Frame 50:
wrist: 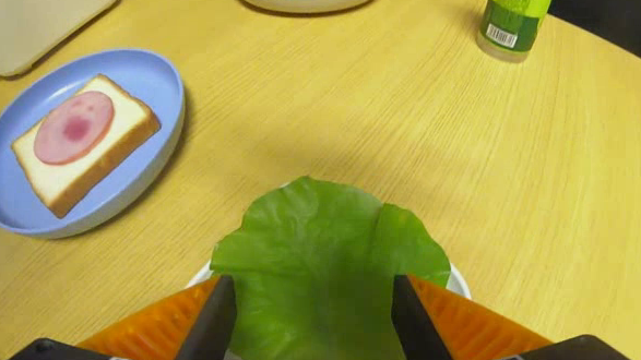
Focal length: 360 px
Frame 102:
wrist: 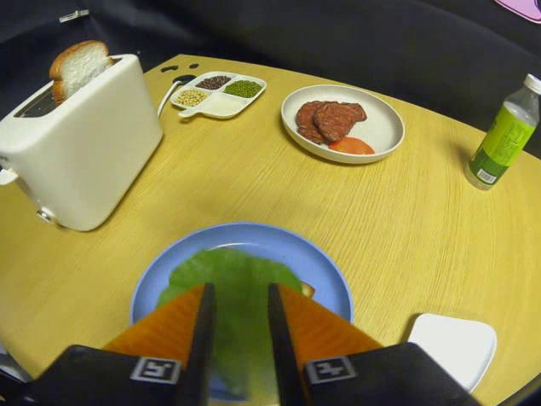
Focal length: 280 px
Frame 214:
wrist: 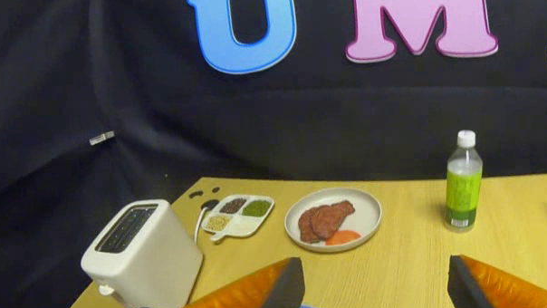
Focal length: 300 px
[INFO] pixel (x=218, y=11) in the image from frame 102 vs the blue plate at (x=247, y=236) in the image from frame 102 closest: The blue plate at (x=247, y=236) in the image from frame 102
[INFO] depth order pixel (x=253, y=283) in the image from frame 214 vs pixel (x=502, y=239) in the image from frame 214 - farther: Pixel (x=502, y=239) in the image from frame 214
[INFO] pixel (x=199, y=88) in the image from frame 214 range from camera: 0.84 m
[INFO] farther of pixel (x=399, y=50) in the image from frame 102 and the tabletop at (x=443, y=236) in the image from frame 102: Pixel (x=399, y=50) in the image from frame 102
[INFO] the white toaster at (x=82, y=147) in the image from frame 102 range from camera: 0.24 m
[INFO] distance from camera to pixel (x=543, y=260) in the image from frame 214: 0.31 m
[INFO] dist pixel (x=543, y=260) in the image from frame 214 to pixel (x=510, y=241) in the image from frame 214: 0.08 m
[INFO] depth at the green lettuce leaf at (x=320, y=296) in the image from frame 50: 0.15 m
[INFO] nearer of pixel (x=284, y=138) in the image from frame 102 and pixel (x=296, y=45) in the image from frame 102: Pixel (x=284, y=138) in the image from frame 102
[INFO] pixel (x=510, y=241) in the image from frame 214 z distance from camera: 0.38 m
